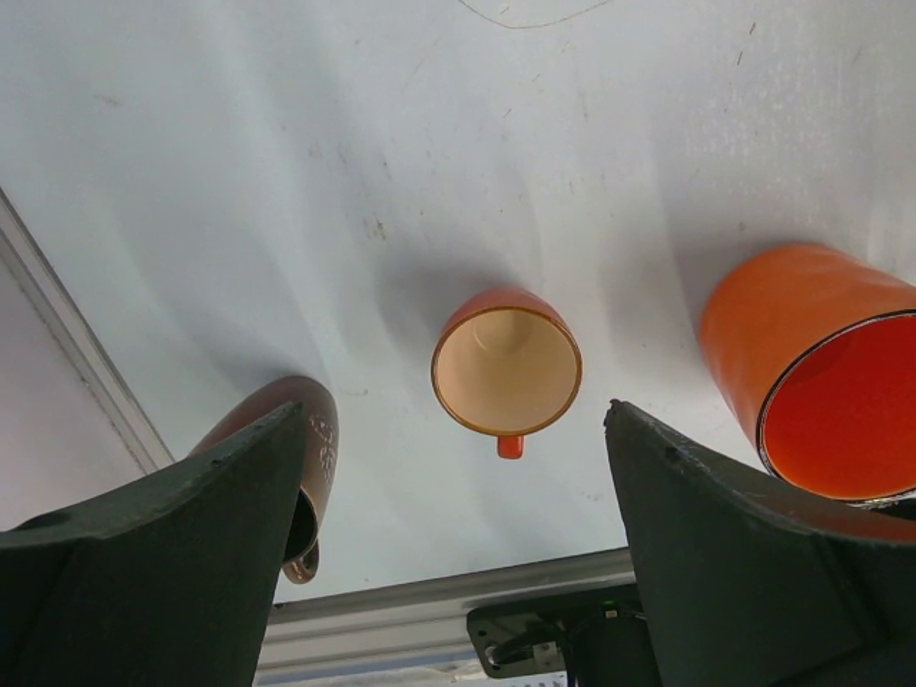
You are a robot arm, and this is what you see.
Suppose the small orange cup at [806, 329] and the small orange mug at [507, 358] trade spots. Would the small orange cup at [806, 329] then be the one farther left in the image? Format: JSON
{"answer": "yes"}
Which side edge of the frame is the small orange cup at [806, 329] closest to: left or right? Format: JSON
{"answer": "right"}
